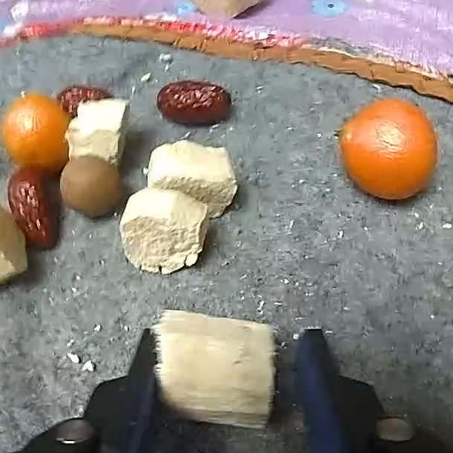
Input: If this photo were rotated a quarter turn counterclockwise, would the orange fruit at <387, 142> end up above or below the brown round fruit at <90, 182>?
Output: above
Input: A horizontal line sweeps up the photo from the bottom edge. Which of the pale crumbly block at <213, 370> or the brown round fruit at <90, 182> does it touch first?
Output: the pale crumbly block
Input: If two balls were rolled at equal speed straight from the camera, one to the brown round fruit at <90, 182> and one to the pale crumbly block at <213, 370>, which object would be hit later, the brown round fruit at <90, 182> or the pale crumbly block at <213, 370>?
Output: the brown round fruit
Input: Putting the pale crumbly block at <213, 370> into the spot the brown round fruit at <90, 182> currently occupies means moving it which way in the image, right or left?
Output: left
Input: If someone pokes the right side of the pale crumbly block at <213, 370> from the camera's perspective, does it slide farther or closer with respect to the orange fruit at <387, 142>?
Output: farther
